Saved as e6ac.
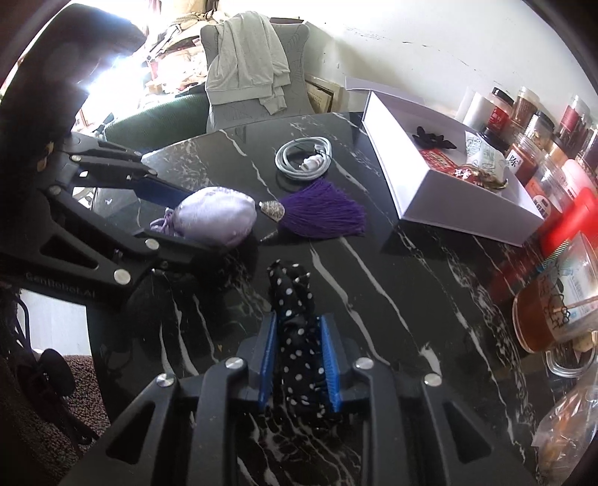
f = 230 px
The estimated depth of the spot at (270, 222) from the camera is 18 centimetres.
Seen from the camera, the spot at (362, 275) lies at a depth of 16 centimetres.
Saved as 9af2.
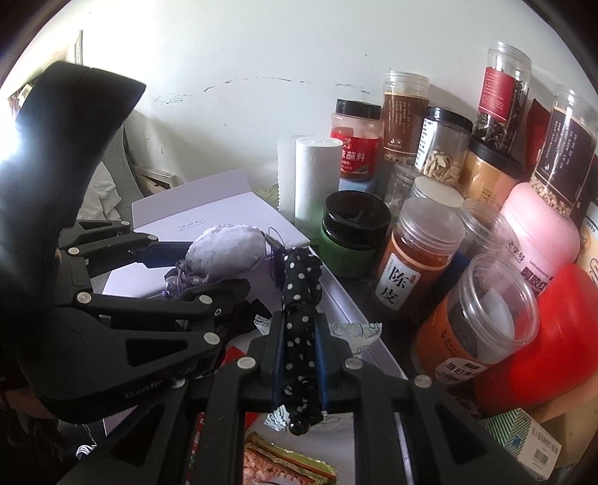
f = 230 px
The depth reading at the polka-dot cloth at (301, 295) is 12 centimetres.
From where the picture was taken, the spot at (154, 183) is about 74 centimetres away.
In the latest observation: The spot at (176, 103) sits 45 centimetres from the camera.
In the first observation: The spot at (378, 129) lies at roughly 25 centimetres from the camera.
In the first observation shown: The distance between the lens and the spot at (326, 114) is 32 centimetres.
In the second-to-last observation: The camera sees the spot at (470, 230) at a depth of 20 centimetres.
